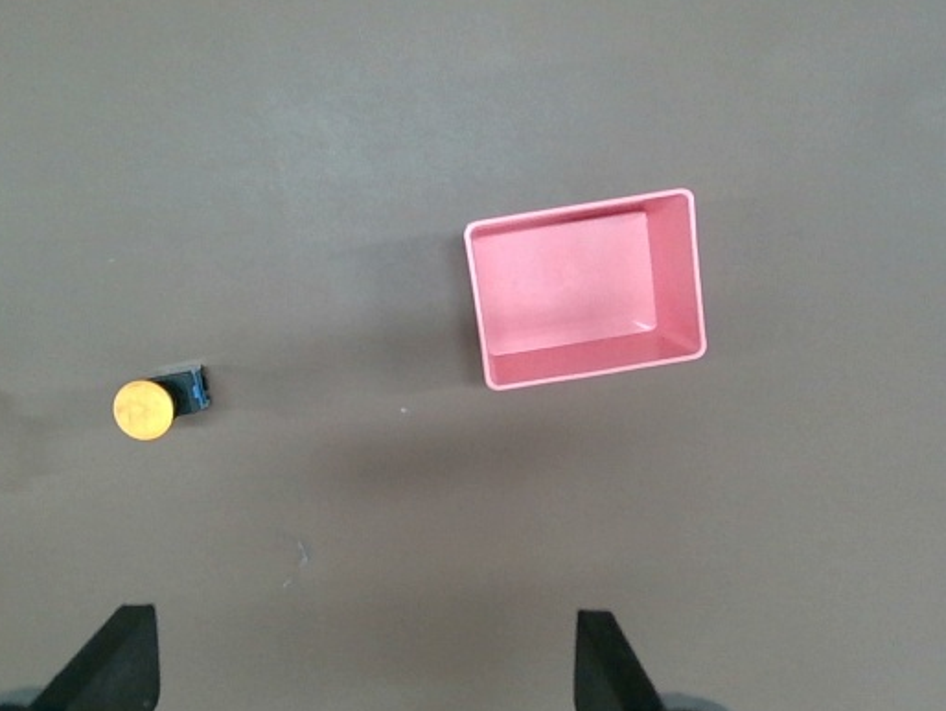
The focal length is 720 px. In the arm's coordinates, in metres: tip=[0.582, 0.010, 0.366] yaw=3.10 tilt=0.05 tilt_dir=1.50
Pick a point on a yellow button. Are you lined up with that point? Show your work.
Yellow button: at (149, 407)
Spot straight below the gripper: (401, 369)
Error right in the image ~ -0.159 m
Error up in the image ~ -0.010 m
Image right, in the arm's axes = (cos(yaw), sin(yaw)) = (cos(3.10), sin(3.10)) = (-0.999, 0.042)
Image up, in the arm's axes = (-sin(yaw), cos(yaw)) = (-0.042, -0.999)
Move = error right * image right + error up * image up = -0.159 * (-0.999, 0.042) + (-0.010) * (-0.042, -0.999) = (0.159, 0.003) m
Goal = tip + move = (0.582, 0.010) + (0.159, 0.003) = (0.741, 0.013) m
Length of the move = sqrt(0.159**2 + 0.003**2) = 0.159 m
Lined up (within 0.02 m)? 0.159 >= 0.02, so no
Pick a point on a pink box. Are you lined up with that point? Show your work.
Pink box: at (586, 286)
Spot straight below the gripper: (401, 369)
Error right in the image ~ 0.135 m
Error up in the image ~ 0.061 m
Image right, in the arm's axes = (cos(yaw), sin(yaw)) = (cos(3.10), sin(3.10)) = (-0.999, 0.042)
Image up, in the arm's axes = (-sin(yaw), cos(yaw)) = (-0.042, -0.999)
Move = error right * image right + error up * image up = 0.135 * (-0.999, 0.042) + 0.061 * (-0.042, -0.999) = (-0.137, -0.055) m
Goal = tip + move = (0.582, 0.010) + (-0.137, -0.055) = (0.445, -0.045) m
Length of the move = sqrt((-0.137)**2 + (-0.055)**2) = 0.148 m
Lined up (within 0.02 m)? 0.148 >= 0.02, so no
